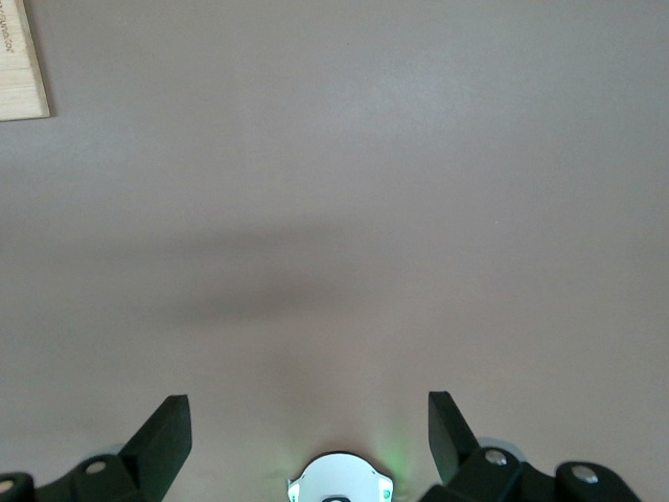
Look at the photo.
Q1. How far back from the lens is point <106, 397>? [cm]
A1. That's 70.7 centimeters.

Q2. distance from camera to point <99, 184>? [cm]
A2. Estimated at 61.5 centimeters.

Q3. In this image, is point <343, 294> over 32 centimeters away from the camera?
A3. Yes

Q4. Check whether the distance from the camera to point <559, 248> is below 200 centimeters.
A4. Yes

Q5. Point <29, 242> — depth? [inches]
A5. That's 25.2 inches.

